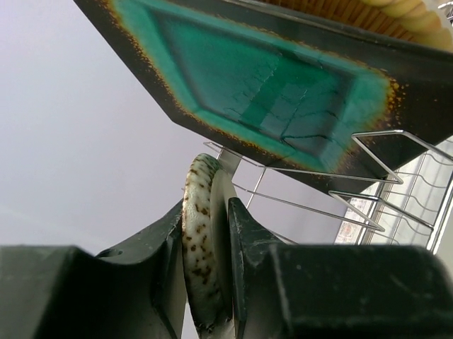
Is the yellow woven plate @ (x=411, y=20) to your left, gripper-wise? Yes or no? no
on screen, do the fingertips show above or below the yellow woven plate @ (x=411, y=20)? below
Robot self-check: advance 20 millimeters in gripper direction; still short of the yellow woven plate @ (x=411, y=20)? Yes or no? yes
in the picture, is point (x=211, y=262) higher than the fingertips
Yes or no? no
